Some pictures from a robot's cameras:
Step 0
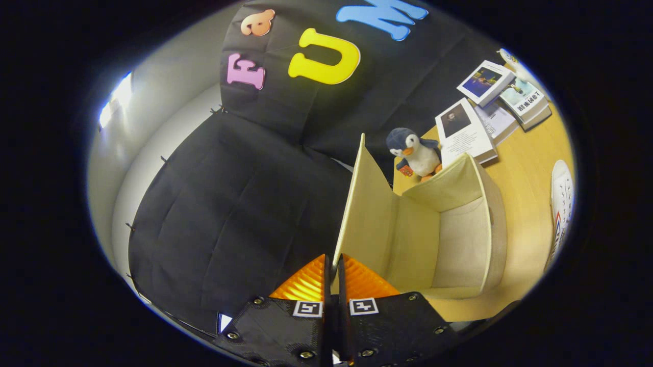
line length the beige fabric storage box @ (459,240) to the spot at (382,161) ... 0.81 metres.
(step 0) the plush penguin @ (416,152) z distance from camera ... 0.46 metres.
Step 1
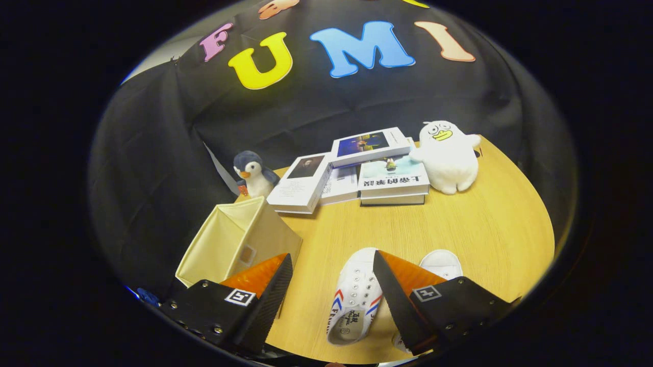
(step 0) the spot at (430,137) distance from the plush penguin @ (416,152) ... 0.25 metres.
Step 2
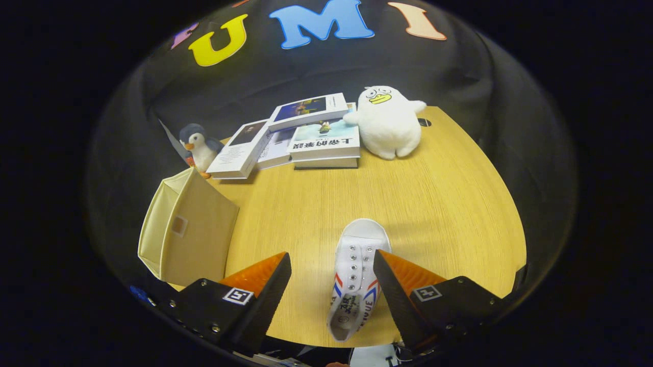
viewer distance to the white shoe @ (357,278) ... 0.21 metres.
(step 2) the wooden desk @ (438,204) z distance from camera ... 0.29 metres.
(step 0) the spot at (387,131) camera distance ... 0.81 metres.
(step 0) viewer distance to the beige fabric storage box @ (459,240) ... 0.30 metres.
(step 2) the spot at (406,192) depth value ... 0.32 metres.
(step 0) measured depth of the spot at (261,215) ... 0.82 metres.
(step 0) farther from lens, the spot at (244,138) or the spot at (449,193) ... The spot at (244,138).
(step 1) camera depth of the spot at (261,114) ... 0.69 metres.
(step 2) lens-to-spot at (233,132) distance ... 0.73 metres.
